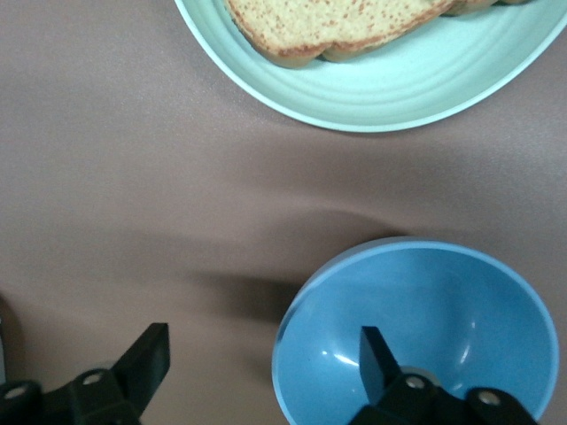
How far is point [18, 404] located from point [545, 62]? Report lengths in cm.
26.2

Which is farther from the spot the photo was taken from, point [385, 373] or point [67, 197]?
point [67, 197]

Please tell me the depth of point [542, 157] as seen from the camera. Report lengths in cm.
19.0

Which of the two, point [545, 62] or point [18, 404], is further from the camera?
point [545, 62]

What is the depth value of point [434, 394]? Report lengths in cm.
10.2

Please report the distance between the lens and point [330, 163]. Report lengths in cm.
19.8

